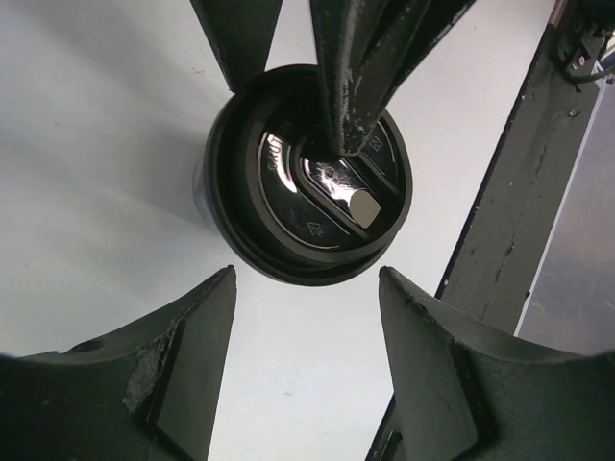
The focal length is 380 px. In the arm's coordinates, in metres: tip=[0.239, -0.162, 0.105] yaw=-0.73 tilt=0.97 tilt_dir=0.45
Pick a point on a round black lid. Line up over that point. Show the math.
Round black lid: at (310, 215)
Spot straight below the gripper: (306, 278)
Offset right in the picture ≈ -0.002 m
Offset up in the picture ≈ 0.025 m
Picture right, in the arm's axes = (cos(yaw), sin(yaw)) = (cos(-0.73), sin(-0.73)) = (0.745, -0.667)
Picture up, in the arm's axes = (-sin(yaw), cos(yaw)) = (0.667, 0.745)
Move = offset right × picture right + offset up × picture up = -0.002 × (0.745, -0.667) + 0.025 × (0.667, 0.745) = (0.015, 0.020) m
Target = tip + move = (0.239, -0.162) + (0.015, 0.020) = (0.254, -0.142) m
Distance to move = √(0.015² + 0.020²) = 0.025 m
Lined up already (within 0.02 m)? 0.025 ≥ 0.02, so no
